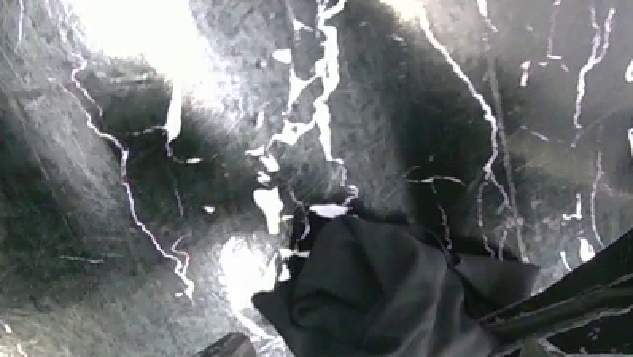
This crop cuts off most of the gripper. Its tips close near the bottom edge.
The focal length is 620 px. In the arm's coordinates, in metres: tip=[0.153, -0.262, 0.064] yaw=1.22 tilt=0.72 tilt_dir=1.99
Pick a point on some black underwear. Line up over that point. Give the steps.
Black underwear: at (380, 298)
Where the gripper would land: (317, 289)
Error right in the picture ≈ 0.013 m
Error up in the picture ≈ -0.001 m
Picture right, in the arm's axes = (cos(yaw), sin(yaw)) = (cos(1.22), sin(1.22)) = (0.344, 0.939)
Picture up, in the arm's axes = (-sin(yaw), cos(yaw)) = (-0.939, 0.344)
Move = error right × picture right + error up × picture up = 0.013 × (0.344, 0.939) + (-0.001) × (-0.939, 0.344) = (0.005, 0.012) m
Target = tip + move = (0.153, -0.262) + (0.005, 0.012) = (0.158, -0.250) m
Length of the move = √(0.005² + 0.012²) = 0.013 m
Lined up before the move (within 0.02 m)? 0.013 < 0.02, so yes
